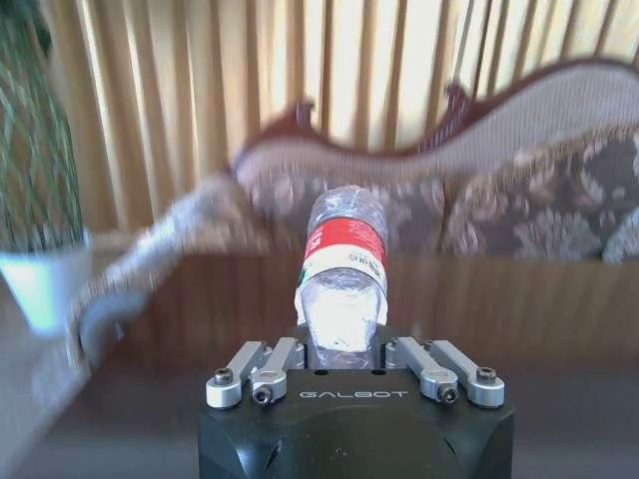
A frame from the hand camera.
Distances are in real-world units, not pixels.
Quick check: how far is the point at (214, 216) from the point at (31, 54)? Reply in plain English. As the crow flies, the point at (214, 216) to the point at (31, 54) is 3.0 ft.
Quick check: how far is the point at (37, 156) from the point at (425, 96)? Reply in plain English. As the crow flies, the point at (37, 156) to the point at (425, 96) is 5.5 ft.
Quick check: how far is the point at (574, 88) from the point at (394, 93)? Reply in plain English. As the crow flies, the point at (574, 88) to the point at (394, 93) is 2.6 ft.
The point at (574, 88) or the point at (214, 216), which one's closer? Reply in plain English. Of the point at (214, 216) and the point at (574, 88), the lower depth value goes to the point at (214, 216).
